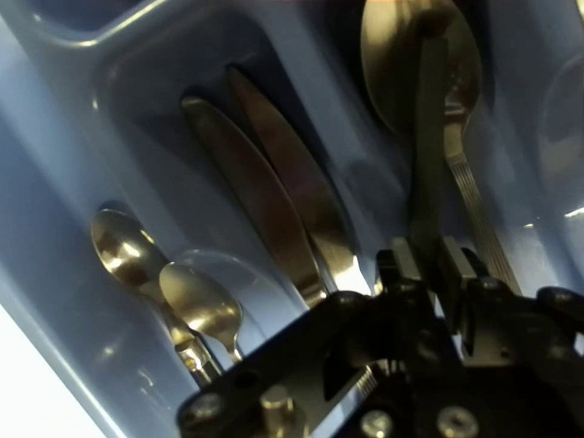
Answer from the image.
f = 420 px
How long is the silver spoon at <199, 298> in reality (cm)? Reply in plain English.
Looks like 4 cm.
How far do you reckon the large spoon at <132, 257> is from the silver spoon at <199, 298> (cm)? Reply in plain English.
Roughly 3 cm in a straight line.
